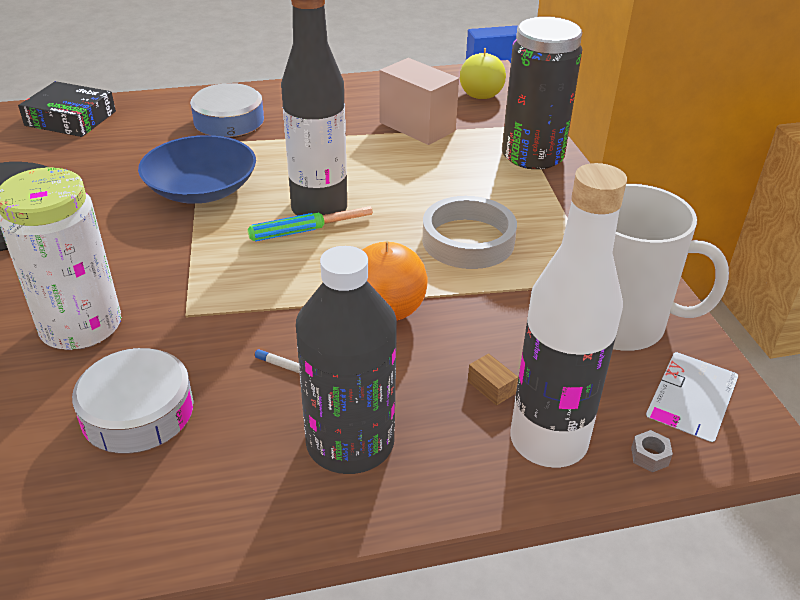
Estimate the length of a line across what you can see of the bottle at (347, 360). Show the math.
Actual span ≈ 6.5 cm
Edge pixels: (298, 360), (395, 360)
Apparent span = 395 - 298 = 97 px
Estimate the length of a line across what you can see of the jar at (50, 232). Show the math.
Actual span ≈ 15.1 cm
Edge pixels: (34, 169), (81, 348)
Apparent span = √((81 - 34)² + (348 - 169)²) = 185 px
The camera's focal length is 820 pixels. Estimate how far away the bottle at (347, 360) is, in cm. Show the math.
Distance = focal length × actual span / apparent span = 820 × 6.5 / 97 = 54.9 cm
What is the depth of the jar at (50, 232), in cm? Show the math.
Distance = focal length × actual span / apparent span = 820 × 15.1 / 185 = 66.9 cm
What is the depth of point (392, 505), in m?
0.581
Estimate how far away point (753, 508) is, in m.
1.612
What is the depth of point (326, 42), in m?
0.754
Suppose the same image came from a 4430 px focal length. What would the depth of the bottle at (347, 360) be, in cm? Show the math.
Distance = focal length × actual span / apparent span = 4430 × 6.5 / 97 = 296.9 cm
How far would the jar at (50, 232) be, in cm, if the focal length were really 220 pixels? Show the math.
Distance = focal length × actual span / apparent span = 220 × 15.1 / 185 = 18.0 cm
